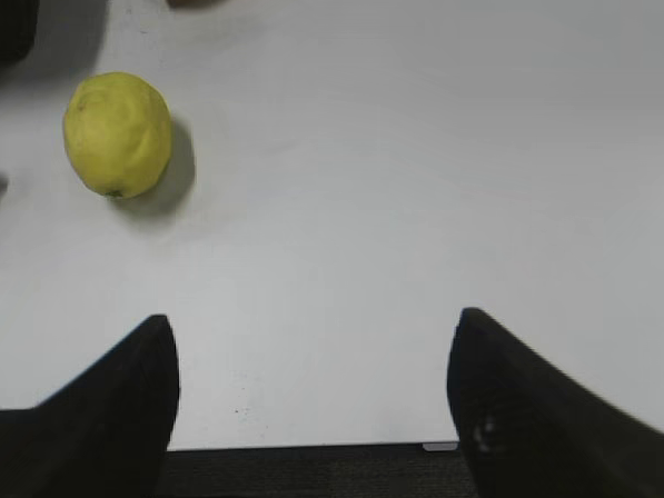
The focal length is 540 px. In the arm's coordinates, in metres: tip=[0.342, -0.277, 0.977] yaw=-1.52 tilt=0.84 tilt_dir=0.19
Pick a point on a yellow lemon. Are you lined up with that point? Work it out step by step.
Yellow lemon: at (119, 132)
Where the gripper would land if lowered straight down: (364, 430)
Gap right in the picture ≈ -0.138 m
Gap up in the picture ≈ 0.171 m
Picture right, in the arm's axes = (cos(yaw), sin(yaw)) = (cos(-1.52), sin(-1.52)) = (0.051, -0.999)
Picture up, in the arm's axes = (-sin(yaw), cos(yaw)) = (0.999, 0.051)
Move = gap right × picture right + gap up × picture up = -0.138 × (0.051, -0.999) + 0.171 × (0.999, 0.051) = (0.164, 0.147) m
New position = tip + move = (0.342, -0.277) + (0.164, 0.147) = (0.506, -0.130) m
Length of the move = √(0.164² + 0.147²) = 0.220 m
Lined up (within 0.02 m)? 0.220 ≥ 0.02, so no
